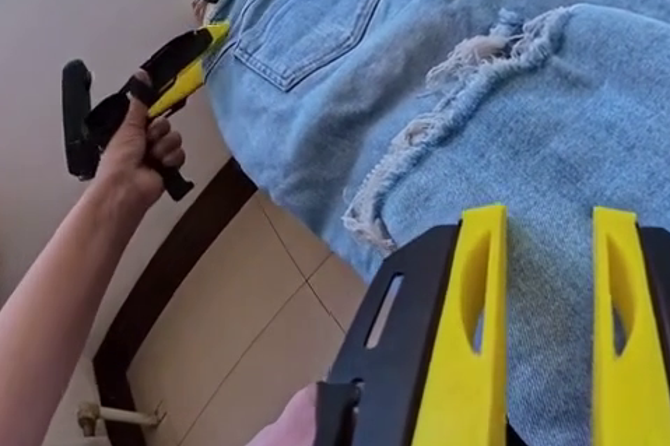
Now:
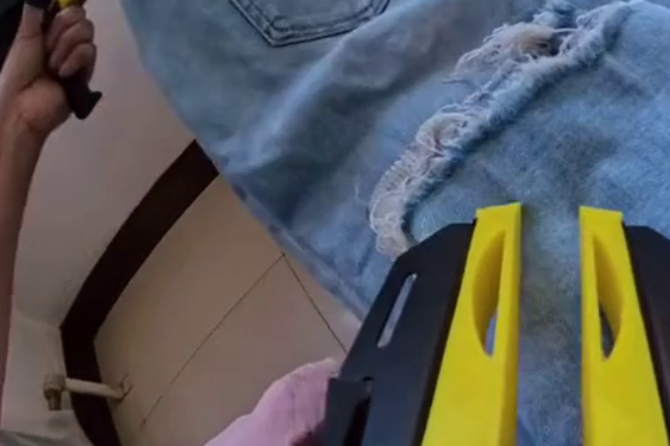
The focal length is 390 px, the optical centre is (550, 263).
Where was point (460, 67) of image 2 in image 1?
[430, 82]
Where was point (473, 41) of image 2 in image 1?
[438, 58]
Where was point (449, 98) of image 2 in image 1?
[422, 109]
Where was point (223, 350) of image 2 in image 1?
[251, 376]
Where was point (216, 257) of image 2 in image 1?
[240, 289]
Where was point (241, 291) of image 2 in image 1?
[266, 319]
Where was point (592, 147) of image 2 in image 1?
[540, 128]
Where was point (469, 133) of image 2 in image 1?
[436, 133]
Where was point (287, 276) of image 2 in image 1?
[309, 301]
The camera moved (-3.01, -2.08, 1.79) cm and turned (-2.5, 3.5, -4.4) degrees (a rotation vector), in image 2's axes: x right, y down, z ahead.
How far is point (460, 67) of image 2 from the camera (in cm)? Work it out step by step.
In image 1: (430, 82)
Lens distortion: too large to triangulate
Depth ~ 18.9 cm
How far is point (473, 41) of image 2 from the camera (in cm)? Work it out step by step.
In image 1: (438, 58)
Lens distortion: too large to triangulate
Depth ~ 19.3 cm
